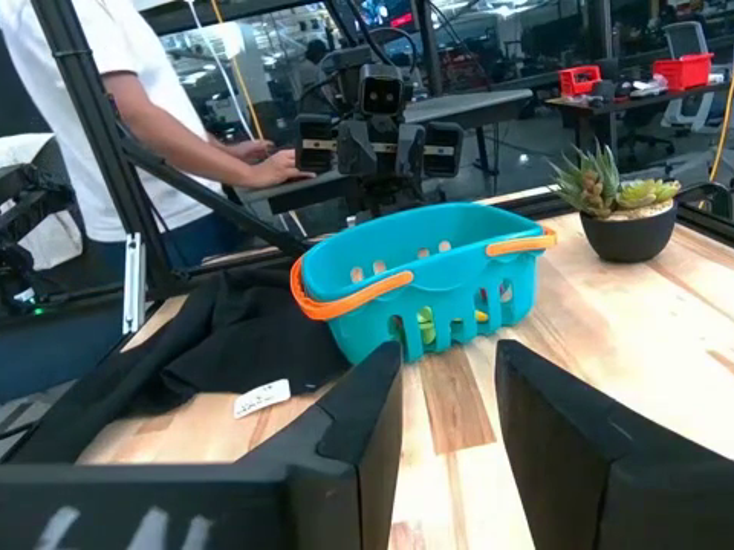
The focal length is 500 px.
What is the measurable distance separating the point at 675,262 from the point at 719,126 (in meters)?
3.802

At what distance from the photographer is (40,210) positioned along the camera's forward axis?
909 millimetres

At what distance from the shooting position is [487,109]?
4.112ft

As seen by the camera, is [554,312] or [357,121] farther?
[357,121]

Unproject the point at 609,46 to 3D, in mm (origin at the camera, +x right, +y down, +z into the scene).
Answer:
(1762, -1664, 3456)

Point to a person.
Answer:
(112,87)

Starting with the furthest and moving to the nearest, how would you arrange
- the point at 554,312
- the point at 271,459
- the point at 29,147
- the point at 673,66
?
the point at 673,66 → the point at 29,147 → the point at 554,312 → the point at 271,459

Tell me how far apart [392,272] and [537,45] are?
3898 mm

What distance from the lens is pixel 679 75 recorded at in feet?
7.310

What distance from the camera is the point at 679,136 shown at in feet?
12.375

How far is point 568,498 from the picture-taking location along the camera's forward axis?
66mm

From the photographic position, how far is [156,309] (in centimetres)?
75.8

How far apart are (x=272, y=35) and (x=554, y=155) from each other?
7.661ft

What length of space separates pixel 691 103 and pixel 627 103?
1.593 metres

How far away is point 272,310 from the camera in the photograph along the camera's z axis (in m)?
0.592

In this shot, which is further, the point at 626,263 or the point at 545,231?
the point at 626,263

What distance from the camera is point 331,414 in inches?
2.82

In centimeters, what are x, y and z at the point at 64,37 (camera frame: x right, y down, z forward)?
(-38.1, -30.2, 66.0)
